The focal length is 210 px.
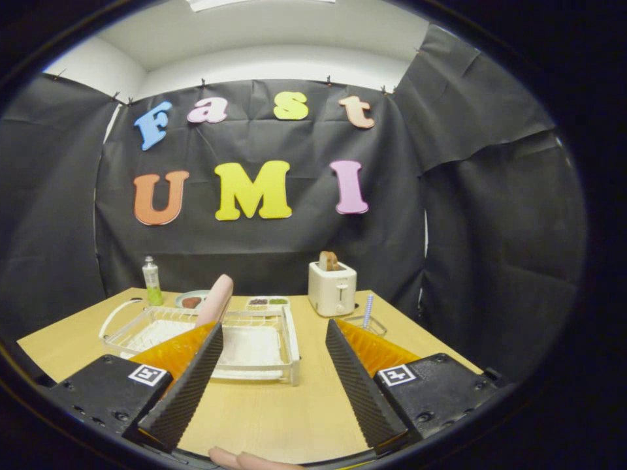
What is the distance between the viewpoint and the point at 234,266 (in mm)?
869

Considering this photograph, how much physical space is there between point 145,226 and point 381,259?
1169 millimetres

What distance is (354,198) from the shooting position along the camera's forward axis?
0.984m

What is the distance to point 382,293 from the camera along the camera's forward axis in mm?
1002

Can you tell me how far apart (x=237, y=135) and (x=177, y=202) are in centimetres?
47.1

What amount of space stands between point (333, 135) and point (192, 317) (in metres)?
1.111

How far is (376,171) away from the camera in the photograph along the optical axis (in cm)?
100.2

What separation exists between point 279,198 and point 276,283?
0.440m

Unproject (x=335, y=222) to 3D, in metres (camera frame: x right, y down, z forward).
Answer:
(0.101, -0.063, 0.961)

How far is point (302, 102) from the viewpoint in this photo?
3.115 ft

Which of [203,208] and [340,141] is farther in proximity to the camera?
[340,141]

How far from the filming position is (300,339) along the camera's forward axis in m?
0.484

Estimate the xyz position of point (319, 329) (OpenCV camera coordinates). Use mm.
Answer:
(27, 305, 538)

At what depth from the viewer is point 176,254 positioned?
805 millimetres

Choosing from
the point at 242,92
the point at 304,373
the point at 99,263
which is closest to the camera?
the point at 304,373

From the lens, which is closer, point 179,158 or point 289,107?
point 179,158

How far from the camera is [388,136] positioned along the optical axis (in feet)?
3.371
